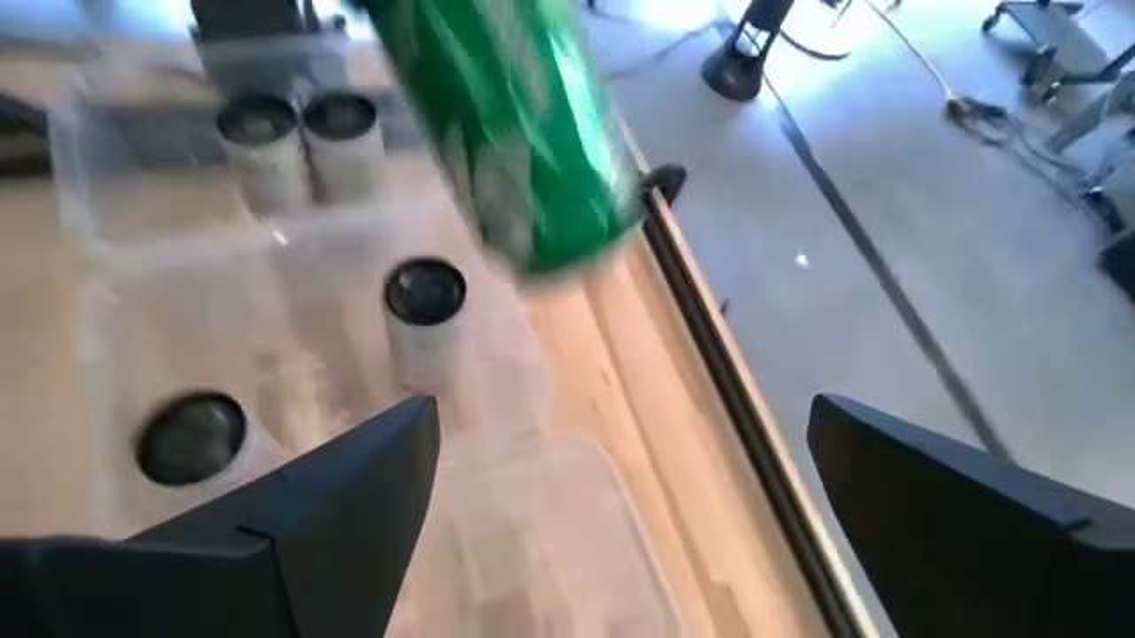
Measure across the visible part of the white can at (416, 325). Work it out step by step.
True size ≈ 4.8 cm
Endpoints: (387, 325), (460, 325)
Size in the image = 460 - 387 = 73 px
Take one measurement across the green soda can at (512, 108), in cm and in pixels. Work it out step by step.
True size ≈ 5.9 cm
Endpoints: (435, 148), (591, 68)
Size in the image = √((591 - 435)² + (148 - 68)²) = 175 px
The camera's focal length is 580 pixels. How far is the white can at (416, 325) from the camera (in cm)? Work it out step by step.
Depth = focal length · true size / size in the image = 580 · 4.8 / 73 = 38.1 cm
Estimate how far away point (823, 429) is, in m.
0.10
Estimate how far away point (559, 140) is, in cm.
18.2
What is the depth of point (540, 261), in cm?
19.5
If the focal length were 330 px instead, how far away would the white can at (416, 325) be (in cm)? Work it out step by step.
Depth = focal length · true size / size in the image = 330 · 4.8 / 73 = 21.7 cm
